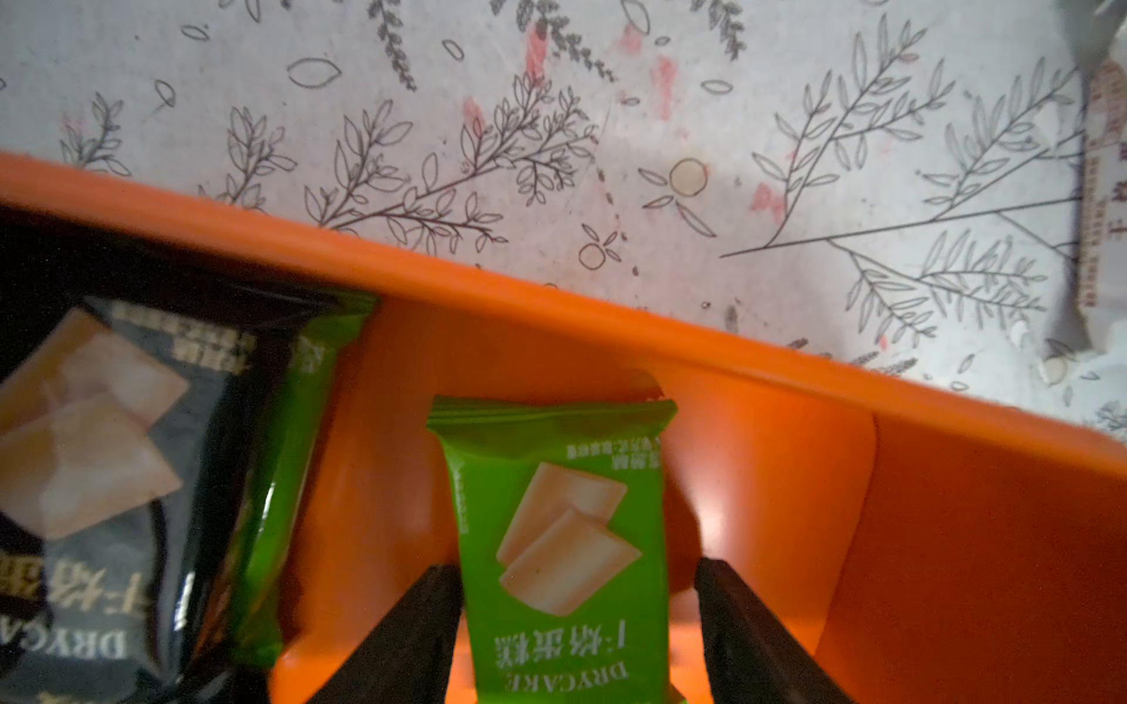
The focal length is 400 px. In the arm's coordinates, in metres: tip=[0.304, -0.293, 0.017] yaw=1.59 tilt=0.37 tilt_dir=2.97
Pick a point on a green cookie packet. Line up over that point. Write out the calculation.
Green cookie packet: at (561, 535)
Where the gripper would land: (568, 576)
Offset right in the picture ≈ -0.002 m
Offset up in the picture ≈ 0.019 m
Picture right, in the arm's axes = (cos(yaw), sin(yaw)) = (cos(1.59), sin(1.59)) = (-0.019, 1.000)
Picture up, in the arm's axes = (-sin(yaw), cos(yaw)) = (-1.000, -0.019)
Move = offset right × picture right + offset up × picture up = -0.002 × (-0.019, 1.000) + 0.019 × (-1.000, -0.019) = (-0.019, -0.002) m
New position = tip + move = (0.304, -0.293) + (-0.019, -0.002) = (0.285, -0.295) m
Distance to move = √((-0.019)² + (-0.002)²) = 0.019 m
Lined up to begin with (within 0.02 m)? 0.019 < 0.02, so yes
